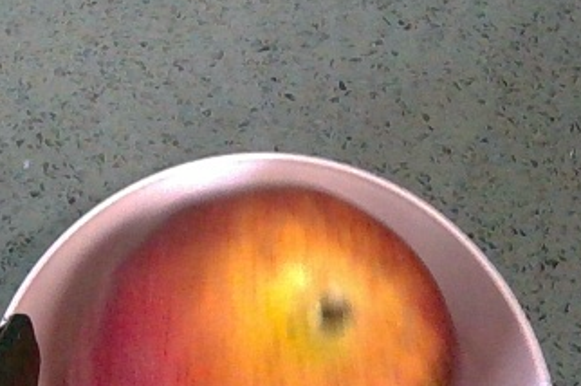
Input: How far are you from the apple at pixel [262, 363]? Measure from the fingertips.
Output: roughly 1.9 cm
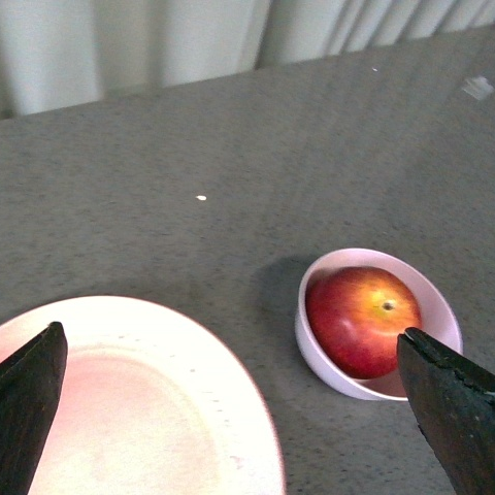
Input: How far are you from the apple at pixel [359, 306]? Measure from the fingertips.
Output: roughly 21.4 cm
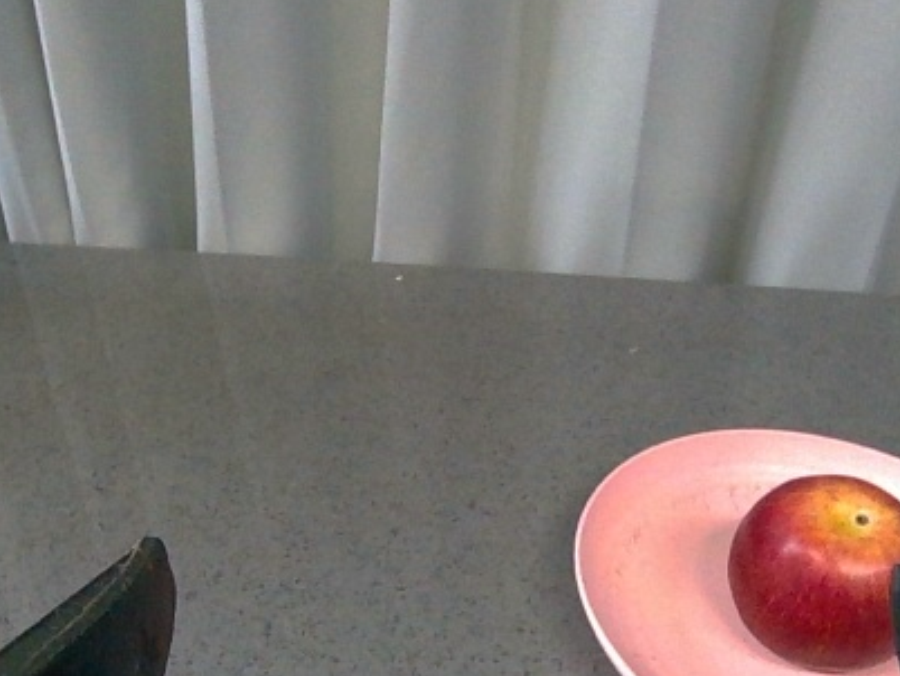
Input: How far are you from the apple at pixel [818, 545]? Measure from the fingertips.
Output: roughly 29.1 cm
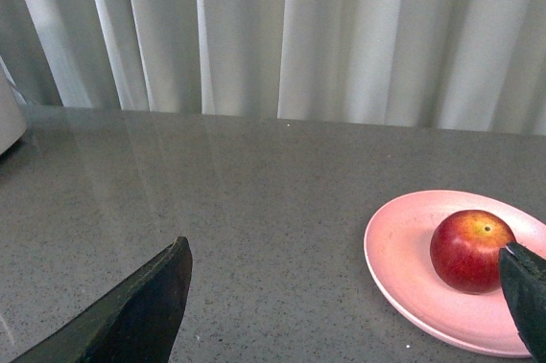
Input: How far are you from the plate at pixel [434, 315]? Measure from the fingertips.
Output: roughly 30.4 cm
